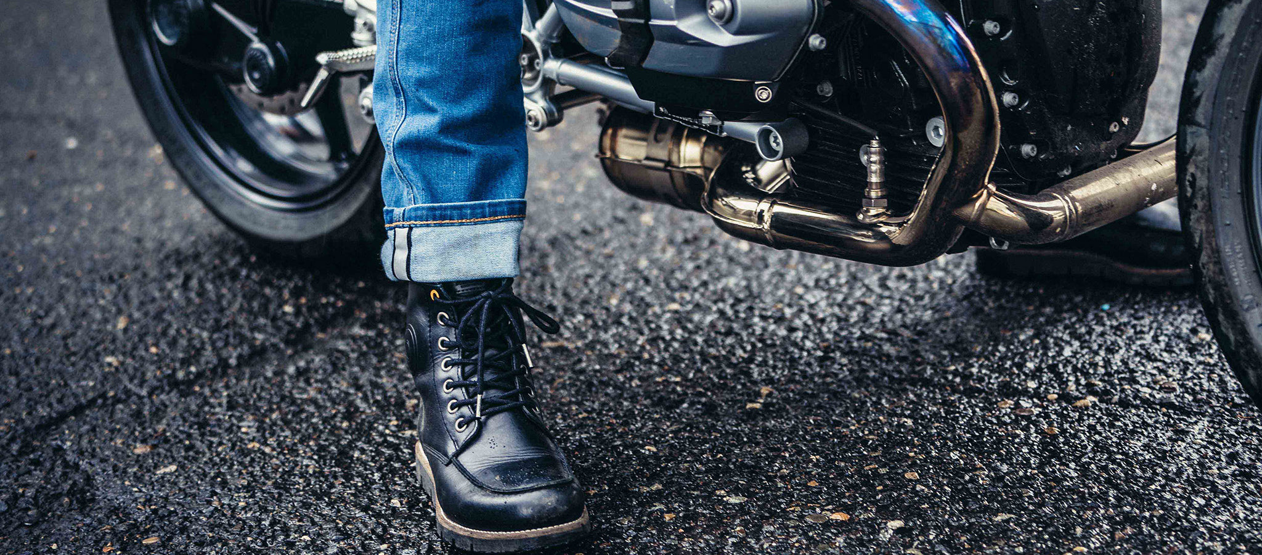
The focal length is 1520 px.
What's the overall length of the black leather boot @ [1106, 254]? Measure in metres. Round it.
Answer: 0.3 m
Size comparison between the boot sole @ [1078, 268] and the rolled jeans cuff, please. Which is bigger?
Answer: The boot sole
